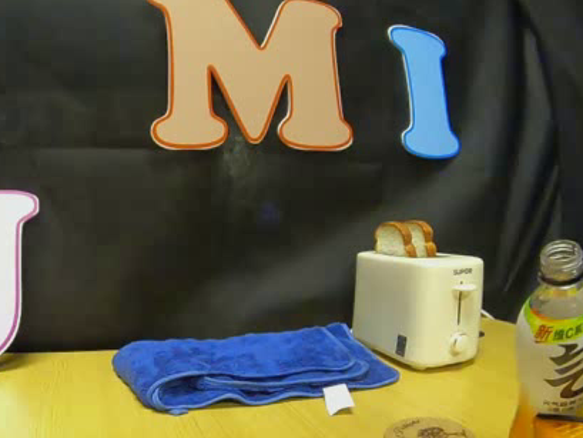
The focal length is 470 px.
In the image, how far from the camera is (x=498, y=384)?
0.551 m

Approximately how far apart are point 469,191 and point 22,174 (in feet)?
2.932

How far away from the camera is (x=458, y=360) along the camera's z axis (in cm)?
62.8

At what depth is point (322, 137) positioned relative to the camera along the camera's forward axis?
2.612 feet

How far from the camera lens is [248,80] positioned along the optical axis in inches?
27.98

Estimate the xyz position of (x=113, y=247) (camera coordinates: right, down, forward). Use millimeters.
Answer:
(-267, 48, 648)

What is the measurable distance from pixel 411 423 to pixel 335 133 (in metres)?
0.554

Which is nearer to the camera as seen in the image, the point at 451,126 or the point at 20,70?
the point at 20,70

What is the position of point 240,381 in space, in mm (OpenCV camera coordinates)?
(-50, 208, 489)

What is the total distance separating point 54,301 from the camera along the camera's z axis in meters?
0.606

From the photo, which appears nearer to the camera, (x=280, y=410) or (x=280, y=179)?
(x=280, y=410)

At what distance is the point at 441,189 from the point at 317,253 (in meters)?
0.340

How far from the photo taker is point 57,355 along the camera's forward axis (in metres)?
0.594

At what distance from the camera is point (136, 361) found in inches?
20.15

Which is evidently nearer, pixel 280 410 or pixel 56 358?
pixel 280 410

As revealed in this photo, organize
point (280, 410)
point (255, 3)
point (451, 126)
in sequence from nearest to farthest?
point (280, 410)
point (255, 3)
point (451, 126)

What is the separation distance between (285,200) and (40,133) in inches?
16.32

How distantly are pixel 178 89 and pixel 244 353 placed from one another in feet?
1.456

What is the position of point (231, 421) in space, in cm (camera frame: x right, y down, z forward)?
(-4.9, 23.5, 42.9)

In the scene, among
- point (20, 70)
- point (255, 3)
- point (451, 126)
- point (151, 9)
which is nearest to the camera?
point (20, 70)

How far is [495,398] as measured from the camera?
0.497 meters

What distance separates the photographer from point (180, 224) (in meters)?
0.696

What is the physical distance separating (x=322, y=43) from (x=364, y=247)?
16.72 inches
